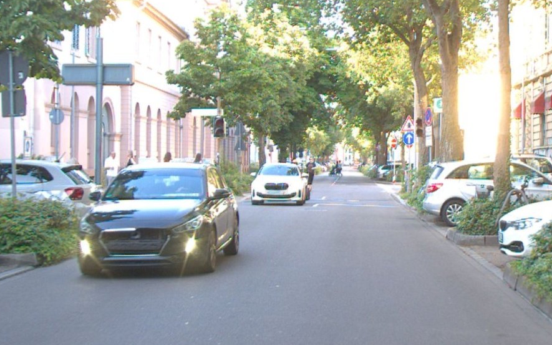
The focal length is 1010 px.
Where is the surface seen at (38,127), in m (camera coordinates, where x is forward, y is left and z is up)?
(37.97, 8.70, 1.59)

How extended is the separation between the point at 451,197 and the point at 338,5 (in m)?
14.6

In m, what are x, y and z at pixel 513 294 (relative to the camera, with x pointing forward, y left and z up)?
(11.30, -2.70, -1.33)

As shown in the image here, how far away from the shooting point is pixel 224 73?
55.0 metres

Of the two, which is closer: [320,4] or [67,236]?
[67,236]

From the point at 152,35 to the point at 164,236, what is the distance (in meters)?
46.1

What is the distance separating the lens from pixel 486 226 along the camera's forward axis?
19033 mm

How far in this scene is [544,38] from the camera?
44.7 metres

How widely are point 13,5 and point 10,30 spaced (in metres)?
0.57

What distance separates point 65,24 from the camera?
17.1 metres

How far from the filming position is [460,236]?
1891 cm

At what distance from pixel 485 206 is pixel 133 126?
35.6 metres

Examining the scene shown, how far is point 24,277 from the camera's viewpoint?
14.0 metres

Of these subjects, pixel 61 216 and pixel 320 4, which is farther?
pixel 320 4

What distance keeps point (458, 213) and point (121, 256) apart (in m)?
8.72

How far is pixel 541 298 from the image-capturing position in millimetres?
10370

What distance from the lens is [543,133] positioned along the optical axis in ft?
146

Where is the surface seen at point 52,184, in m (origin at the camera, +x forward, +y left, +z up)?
(19.11, 4.13, -0.21)

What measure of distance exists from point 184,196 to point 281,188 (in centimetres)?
2051

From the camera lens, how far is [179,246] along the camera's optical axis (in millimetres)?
13327
